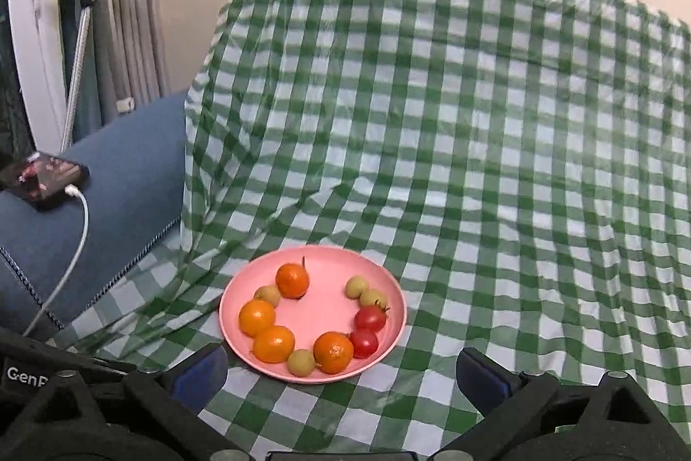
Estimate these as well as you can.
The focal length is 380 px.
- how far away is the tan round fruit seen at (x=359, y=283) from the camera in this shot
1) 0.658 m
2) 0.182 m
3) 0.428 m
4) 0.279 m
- 3
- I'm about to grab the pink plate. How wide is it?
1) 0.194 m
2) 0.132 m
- 1
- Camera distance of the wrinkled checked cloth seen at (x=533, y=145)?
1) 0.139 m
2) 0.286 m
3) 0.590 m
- 3
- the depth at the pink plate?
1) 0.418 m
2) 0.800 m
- 1
